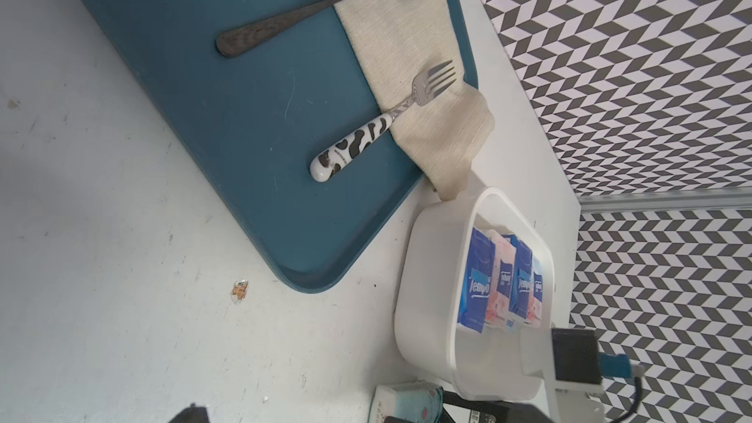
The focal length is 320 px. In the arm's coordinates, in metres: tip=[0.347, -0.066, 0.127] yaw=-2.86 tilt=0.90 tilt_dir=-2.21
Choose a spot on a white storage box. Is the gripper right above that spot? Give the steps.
White storage box: at (422, 310)
Spot straight below the gripper: (194, 332)
Offset right in the image ≈ 0.163 m
Offset up in the image ≈ -0.008 m (measured in the arm's xy plane; from this camera angle, the point appears above the landing spot)
Image right, in the arm's axes = (cos(yaw), sin(yaw)) = (cos(-2.86), sin(-2.86)) = (-0.961, -0.278)
Image up, in the arm's axes = (-sin(yaw), cos(yaw)) = (0.278, -0.961)
Move = offset right · image right + offset up · image up = 0.163 · (-0.961, -0.278) + (-0.008) · (0.278, -0.961) = (-0.159, -0.038) m
Target = tip + move = (0.347, -0.066) + (-0.159, -0.038) = (0.188, -0.104) m
Length of the move = √((-0.159)² + (-0.038)²) = 0.163 m
Lined up (within 0.02 m)? 0.163 ≥ 0.02, so no
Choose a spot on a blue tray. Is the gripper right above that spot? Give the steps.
Blue tray: at (257, 110)
Spot straight below the gripper: (194, 332)
Offset right in the image ≈ 0.032 m
Offset up in the image ≈ 0.119 m
Image right, in the arm's axes = (cos(yaw), sin(yaw)) = (cos(-2.86), sin(-2.86)) = (-0.961, -0.278)
Image up, in the arm's axes = (-sin(yaw), cos(yaw)) = (0.278, -0.961)
Move = offset right · image right + offset up · image up = 0.032 · (-0.961, -0.278) + 0.119 · (0.278, -0.961) = (0.002, -0.123) m
Target = tip + move = (0.347, -0.066) + (0.002, -0.123) = (0.349, -0.189) m
Length of the move = √(0.002² + (-0.123)²) = 0.123 m
Lined up (within 0.02 m)? 0.123 ≥ 0.02, so no
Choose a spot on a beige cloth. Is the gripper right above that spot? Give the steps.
Beige cloth: at (399, 29)
Spot straight below the gripper: (194, 332)
Offset right in the image ≈ 0.154 m
Offset up in the image ≈ 0.208 m
Image right, in the arm's axes = (cos(yaw), sin(yaw)) = (cos(-2.86), sin(-2.86)) = (-0.961, -0.278)
Image up, in the arm's axes = (-sin(yaw), cos(yaw)) = (0.278, -0.961)
Move = offset right · image right + offset up · image up = 0.154 · (-0.961, -0.278) + 0.208 · (0.278, -0.961) = (-0.090, -0.243) m
Target = tip + move = (0.347, -0.066) + (-0.090, -0.243) = (0.257, -0.309) m
Length of the move = √((-0.090)² + (-0.243)²) = 0.259 m
Lined up (within 0.02 m)? 0.259 ≥ 0.02, so no
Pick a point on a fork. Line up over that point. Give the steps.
Fork: at (428, 85)
Spot straight below the gripper: (194, 332)
Offset right in the image ≈ 0.192 m
Offset up in the image ≈ 0.175 m
Image right, in the arm's axes = (cos(yaw), sin(yaw)) = (cos(-2.86), sin(-2.86)) = (-0.961, -0.278)
Image up, in the arm's axes = (-sin(yaw), cos(yaw)) = (0.278, -0.961)
Move = offset right · image right + offset up · image up = 0.192 · (-0.961, -0.278) + 0.175 · (0.278, -0.961) = (-0.136, -0.222) m
Target = tip + move = (0.347, -0.066) + (-0.136, -0.222) = (0.211, -0.288) m
Length of the move = √((-0.136)² + (-0.222)²) = 0.260 m
Already lined up (within 0.02 m)? 0.260 ≥ 0.02, so no
